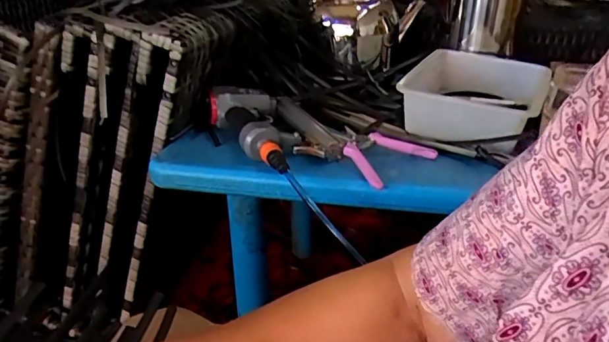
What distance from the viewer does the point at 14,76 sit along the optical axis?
811 mm

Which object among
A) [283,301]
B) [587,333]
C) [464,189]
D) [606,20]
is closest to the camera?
[587,333]

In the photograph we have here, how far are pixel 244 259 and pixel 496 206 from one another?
56.8cm

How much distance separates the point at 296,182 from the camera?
64.3 centimetres

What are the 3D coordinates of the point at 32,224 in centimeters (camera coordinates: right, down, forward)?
(-53.9, 10.7, 94.3)

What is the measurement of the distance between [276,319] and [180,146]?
1.563 feet

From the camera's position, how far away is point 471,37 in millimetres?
951

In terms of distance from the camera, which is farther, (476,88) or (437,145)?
(476,88)

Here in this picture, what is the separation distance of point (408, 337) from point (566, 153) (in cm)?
17.1

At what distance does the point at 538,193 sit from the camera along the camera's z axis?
0.251 metres

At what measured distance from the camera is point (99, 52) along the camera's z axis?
0.724 m

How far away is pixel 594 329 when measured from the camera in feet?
0.567

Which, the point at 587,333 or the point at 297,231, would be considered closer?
the point at 587,333

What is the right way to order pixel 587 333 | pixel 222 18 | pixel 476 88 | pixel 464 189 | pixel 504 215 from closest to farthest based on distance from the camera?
1. pixel 587 333
2. pixel 504 215
3. pixel 464 189
4. pixel 222 18
5. pixel 476 88

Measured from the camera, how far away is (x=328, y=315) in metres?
0.323

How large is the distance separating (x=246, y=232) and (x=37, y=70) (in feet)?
1.453

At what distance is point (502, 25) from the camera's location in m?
0.935

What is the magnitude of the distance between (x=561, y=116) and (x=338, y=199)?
40.2cm

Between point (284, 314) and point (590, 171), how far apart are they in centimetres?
20.3

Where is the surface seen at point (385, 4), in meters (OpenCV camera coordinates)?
(0.172, -0.351, 1.003)

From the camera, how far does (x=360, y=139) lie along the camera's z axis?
2.277 ft

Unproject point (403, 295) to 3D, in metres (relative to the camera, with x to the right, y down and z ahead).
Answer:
(0.071, 0.089, 0.340)

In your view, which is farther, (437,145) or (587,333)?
(437,145)
